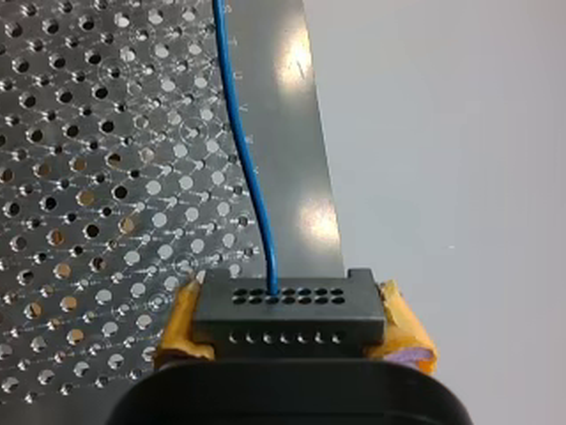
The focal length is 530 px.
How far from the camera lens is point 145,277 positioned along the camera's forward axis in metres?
0.323

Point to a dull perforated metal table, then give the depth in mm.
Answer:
(36,177), 309 mm

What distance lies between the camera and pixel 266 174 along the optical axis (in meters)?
0.339

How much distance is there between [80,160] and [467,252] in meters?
0.676

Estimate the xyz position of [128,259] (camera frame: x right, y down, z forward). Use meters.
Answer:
(-0.094, 0.028, 0.321)

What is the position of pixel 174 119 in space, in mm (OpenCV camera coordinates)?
(-66, -57, 326)

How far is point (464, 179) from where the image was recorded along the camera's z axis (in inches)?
33.06

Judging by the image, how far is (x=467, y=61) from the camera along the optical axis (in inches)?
32.89

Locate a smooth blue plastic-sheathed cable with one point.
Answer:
(243, 151)

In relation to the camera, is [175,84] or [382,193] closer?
[175,84]

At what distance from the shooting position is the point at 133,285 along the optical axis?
12.66 inches

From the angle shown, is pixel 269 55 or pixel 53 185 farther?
pixel 269 55

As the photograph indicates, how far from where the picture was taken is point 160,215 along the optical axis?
325mm

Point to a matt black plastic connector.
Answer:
[287,314]

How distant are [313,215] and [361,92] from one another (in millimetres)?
479

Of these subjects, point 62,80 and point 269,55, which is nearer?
point 62,80

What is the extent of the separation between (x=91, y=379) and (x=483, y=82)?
29.51 inches

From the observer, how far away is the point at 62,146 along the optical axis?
0.312 metres

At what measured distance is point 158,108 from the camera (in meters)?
0.323

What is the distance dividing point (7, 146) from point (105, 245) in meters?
0.077
